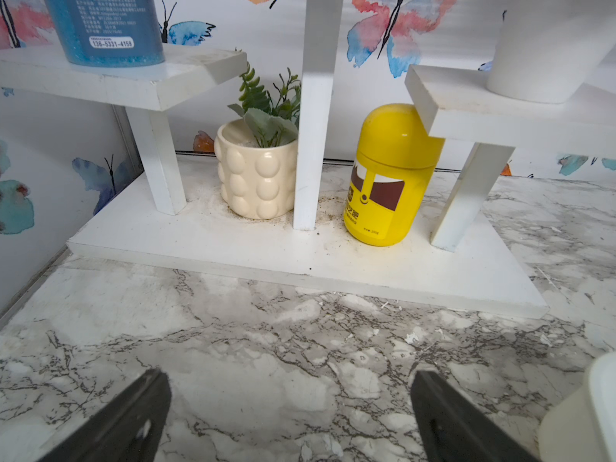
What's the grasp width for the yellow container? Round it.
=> 3 inches.
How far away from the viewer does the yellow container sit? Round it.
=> 9 inches.
